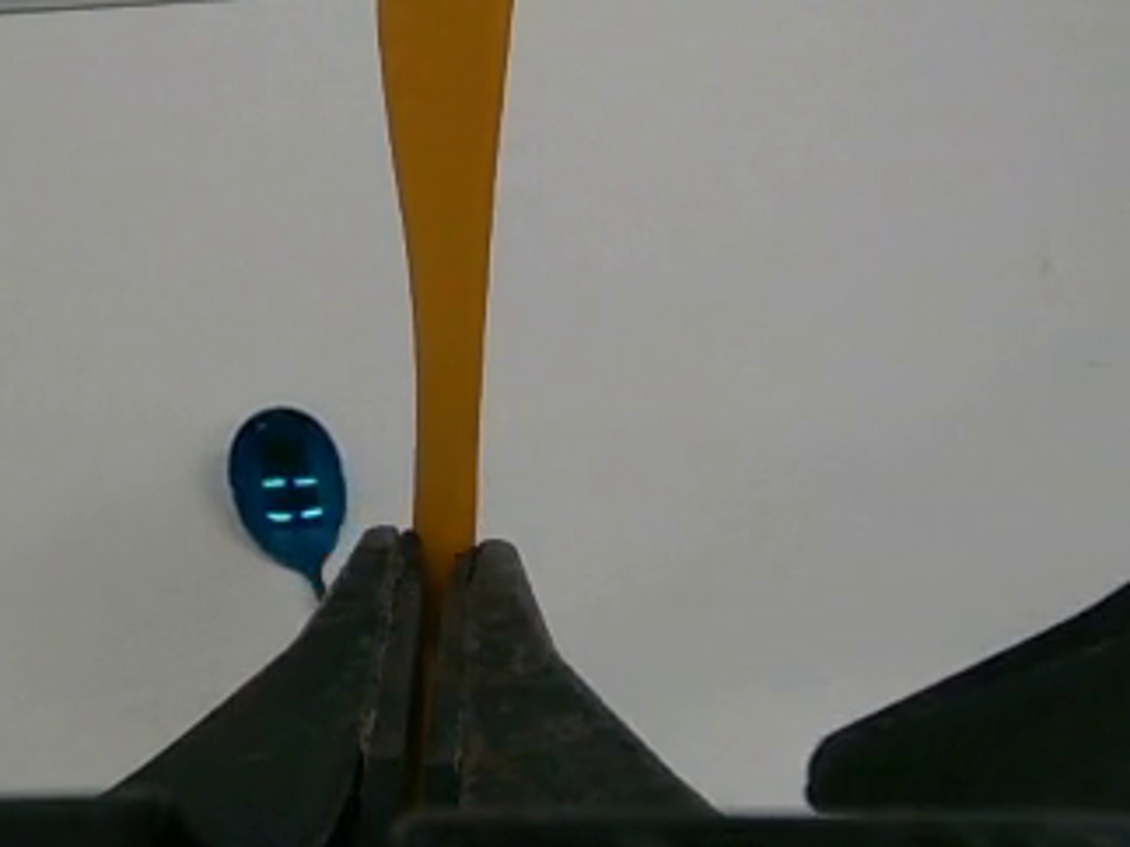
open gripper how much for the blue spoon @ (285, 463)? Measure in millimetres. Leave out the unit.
36
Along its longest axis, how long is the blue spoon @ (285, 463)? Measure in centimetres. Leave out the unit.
5.4
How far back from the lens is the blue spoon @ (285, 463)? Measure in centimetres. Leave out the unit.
46.5
